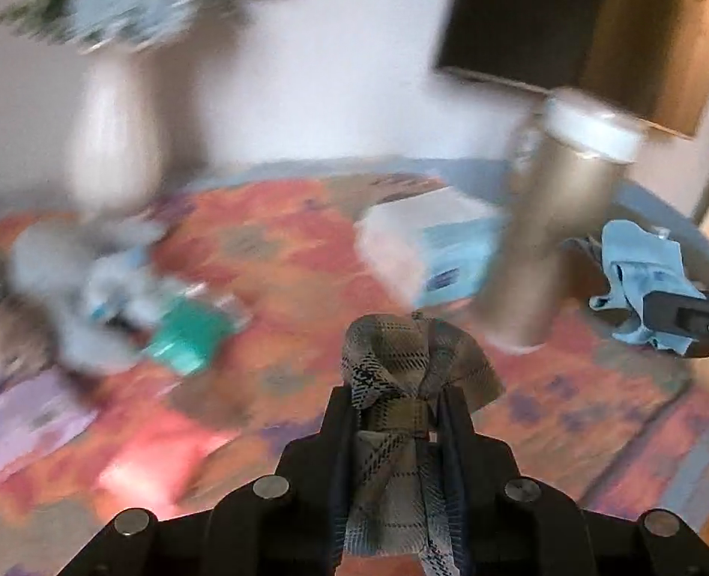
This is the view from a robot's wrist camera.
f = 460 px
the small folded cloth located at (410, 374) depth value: 114 millimeters
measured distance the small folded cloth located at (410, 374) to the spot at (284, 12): 473 millimeters
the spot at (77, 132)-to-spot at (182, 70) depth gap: 108 millimeters
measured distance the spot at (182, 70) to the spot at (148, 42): 150 millimeters
